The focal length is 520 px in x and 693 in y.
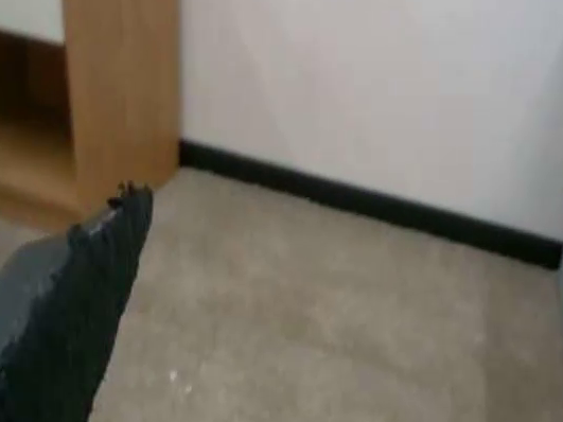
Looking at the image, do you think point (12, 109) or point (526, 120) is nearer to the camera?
point (526, 120)

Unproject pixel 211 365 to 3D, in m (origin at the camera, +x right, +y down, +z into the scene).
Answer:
(-0.098, 0.165, 0.750)

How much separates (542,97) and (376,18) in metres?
0.320

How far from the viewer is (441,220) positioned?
3.358 feet

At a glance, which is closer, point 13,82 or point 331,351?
point 331,351

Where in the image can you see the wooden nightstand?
(23, 37)

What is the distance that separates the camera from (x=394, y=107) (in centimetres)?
99.8

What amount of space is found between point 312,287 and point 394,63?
0.360m

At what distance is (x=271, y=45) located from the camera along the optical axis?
3.451 ft

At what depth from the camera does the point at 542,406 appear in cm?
72.5

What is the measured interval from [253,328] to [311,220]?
0.292 m

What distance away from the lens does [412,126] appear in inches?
39.25

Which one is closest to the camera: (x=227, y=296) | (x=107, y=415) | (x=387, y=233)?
(x=107, y=415)

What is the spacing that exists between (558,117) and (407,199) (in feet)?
0.989

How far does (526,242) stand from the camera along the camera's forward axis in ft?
3.201

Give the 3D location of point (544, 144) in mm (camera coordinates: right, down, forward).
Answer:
(486, -92, 922)

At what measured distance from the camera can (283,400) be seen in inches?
28.00

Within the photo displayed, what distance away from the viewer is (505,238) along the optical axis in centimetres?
98.9
